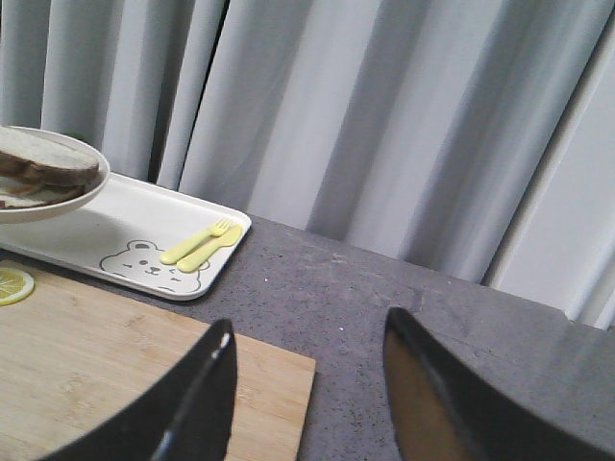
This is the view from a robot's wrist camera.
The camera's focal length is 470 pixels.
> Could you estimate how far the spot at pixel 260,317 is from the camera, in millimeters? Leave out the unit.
526
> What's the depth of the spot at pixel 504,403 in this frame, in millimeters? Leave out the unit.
73
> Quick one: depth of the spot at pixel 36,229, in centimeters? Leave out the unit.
55.9
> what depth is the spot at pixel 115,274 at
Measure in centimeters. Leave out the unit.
51.9
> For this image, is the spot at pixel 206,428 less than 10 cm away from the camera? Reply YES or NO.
YES
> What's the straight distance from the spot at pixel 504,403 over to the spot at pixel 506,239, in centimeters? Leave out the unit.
74.5
